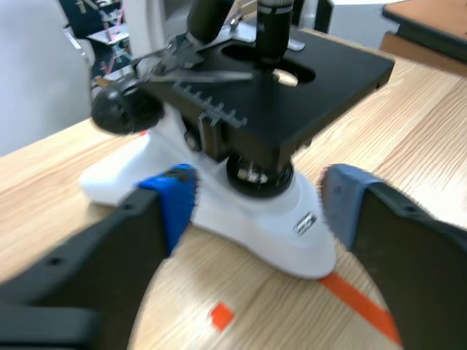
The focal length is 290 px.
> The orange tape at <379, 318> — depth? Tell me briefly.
Estimated at 258 mm.
